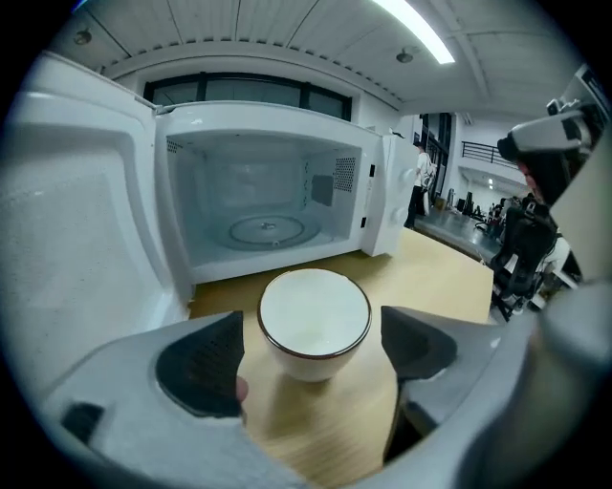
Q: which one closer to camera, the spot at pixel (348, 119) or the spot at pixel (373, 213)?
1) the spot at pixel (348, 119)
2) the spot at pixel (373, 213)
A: 2) the spot at pixel (373, 213)
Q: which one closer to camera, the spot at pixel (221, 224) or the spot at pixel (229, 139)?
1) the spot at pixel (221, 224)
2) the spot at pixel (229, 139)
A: 2) the spot at pixel (229, 139)
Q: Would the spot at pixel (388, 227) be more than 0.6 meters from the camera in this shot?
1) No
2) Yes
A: 1) No
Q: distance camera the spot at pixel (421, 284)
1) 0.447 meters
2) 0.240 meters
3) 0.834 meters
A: 2) 0.240 meters
